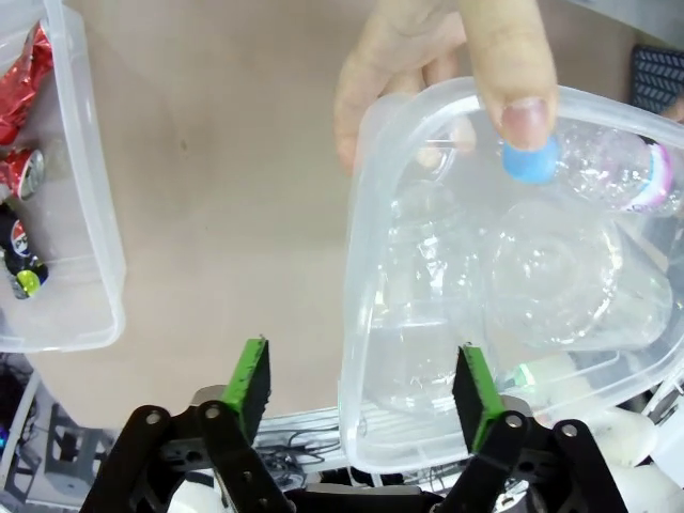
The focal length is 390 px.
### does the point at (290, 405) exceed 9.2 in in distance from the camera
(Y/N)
Y

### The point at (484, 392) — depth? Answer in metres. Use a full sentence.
In camera coordinates, the point at (484, 392) has a depth of 0.110 m.

